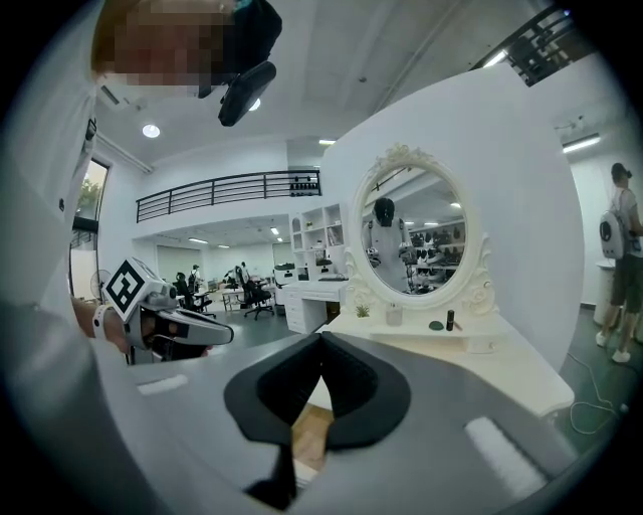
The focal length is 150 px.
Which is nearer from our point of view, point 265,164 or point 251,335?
point 251,335

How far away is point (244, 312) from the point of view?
3383 millimetres

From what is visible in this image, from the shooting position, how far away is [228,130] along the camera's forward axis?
2.959m

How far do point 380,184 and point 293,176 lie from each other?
13.080 feet

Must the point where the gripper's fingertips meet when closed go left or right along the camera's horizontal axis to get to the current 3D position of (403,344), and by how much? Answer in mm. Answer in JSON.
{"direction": "right", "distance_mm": 342}

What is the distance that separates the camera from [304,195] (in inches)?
156.42

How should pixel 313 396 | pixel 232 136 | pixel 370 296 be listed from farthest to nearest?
pixel 232 136
pixel 370 296
pixel 313 396

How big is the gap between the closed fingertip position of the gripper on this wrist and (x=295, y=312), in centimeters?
226.6

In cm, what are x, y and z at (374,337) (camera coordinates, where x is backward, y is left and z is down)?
(-56.4, -22.2, 33.0)

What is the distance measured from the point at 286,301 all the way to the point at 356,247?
1.909 meters

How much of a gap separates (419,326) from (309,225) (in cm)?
214.4

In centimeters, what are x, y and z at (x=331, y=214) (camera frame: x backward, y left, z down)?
(-222.0, -16.0, -63.6)

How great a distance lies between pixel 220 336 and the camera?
0.564 ft

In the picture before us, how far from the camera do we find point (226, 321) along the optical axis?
9.284 ft

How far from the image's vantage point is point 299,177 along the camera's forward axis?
3936mm

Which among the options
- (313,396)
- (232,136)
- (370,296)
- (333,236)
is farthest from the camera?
(232,136)

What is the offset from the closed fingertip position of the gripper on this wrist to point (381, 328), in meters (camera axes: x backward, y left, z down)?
(-0.444, -0.250, 0.231)

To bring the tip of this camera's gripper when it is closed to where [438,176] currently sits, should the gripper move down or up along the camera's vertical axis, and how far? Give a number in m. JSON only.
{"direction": "up", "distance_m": 0.387}

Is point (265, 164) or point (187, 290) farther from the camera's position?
point (265, 164)

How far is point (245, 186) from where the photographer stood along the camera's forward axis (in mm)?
3662

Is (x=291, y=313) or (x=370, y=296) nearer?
(x=370, y=296)

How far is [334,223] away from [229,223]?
125.43 inches

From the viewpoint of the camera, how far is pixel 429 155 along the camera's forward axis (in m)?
0.468

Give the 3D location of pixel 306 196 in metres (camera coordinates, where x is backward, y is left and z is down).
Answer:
(-3.838, 0.353, -1.599)

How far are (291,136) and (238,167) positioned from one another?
5.822ft

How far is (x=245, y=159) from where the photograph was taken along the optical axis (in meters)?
3.602

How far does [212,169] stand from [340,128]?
3.829 metres
